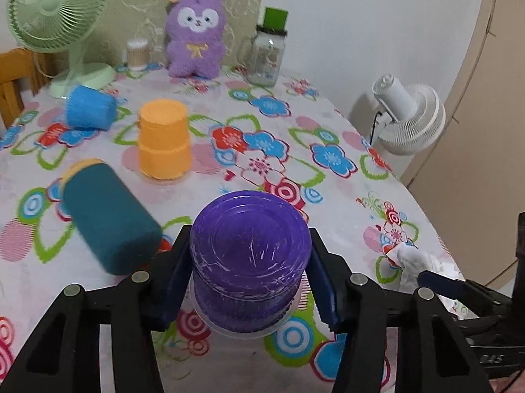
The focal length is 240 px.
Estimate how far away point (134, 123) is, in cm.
35.7
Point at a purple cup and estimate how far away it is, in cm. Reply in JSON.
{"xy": [249, 256], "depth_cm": 9.1}
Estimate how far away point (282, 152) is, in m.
0.355
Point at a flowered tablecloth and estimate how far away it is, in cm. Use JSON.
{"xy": [323, 177], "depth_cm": 33.2}
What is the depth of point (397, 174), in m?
1.243
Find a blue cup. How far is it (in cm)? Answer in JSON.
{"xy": [90, 109], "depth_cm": 29.5}
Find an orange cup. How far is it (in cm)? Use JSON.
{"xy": [164, 140], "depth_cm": 24.1}
